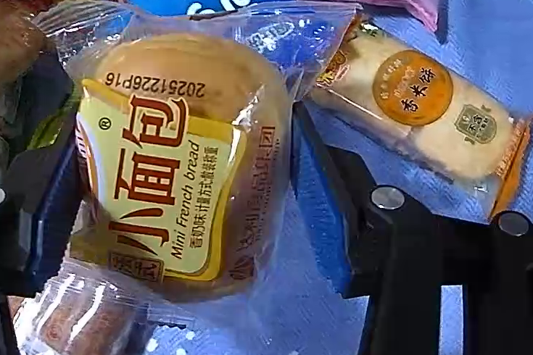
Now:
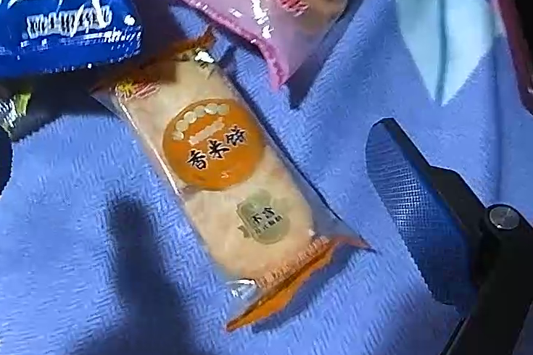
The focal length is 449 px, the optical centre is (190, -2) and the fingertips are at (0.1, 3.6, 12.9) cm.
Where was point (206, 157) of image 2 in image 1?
[414, 100]
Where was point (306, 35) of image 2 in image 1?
out of view
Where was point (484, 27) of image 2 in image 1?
out of view
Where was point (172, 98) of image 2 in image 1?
[363, 69]
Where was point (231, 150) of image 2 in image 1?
[429, 86]
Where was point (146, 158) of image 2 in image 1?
[352, 131]
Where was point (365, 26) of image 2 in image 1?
out of view
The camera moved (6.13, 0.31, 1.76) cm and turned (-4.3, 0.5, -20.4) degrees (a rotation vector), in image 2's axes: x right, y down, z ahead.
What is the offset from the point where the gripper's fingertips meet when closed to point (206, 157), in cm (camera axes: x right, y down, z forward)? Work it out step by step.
In image 1: (414, 100)
Lens distortion: too large to triangulate
Depth ≈ 13.8 cm
Right of the camera ≈ 0.5 cm
Down from the camera ≈ 5.1 cm
From the fingertips = (right, down, depth) − fingertips = (0.5, 5.1, 13.8) − (0.1, 3.6, 12.9) = (0.4, 1.5, 0.9) cm
Between the fingers? maybe
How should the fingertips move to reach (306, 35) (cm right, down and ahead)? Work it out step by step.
In image 1: out of view, so can't triangulate
Depth ≈ 16.1 cm
Right of the camera = (x − centre x) × depth ÷ focal length = (306 − 190) × 16.1 ÷ 449 = 4.2 cm
Down from the camera = (y − centre y) × depth ÷ focal length = (35 − (-2)) × 16.1 ÷ 449 = 1.3 cm
From the fingertips = (right, down, depth) − fingertips = (4.2, 1.3, 16.1) − (0.1, 3.6, 12.9) = (4.1, -2.3, 3.2) cm
Between the fingers? no
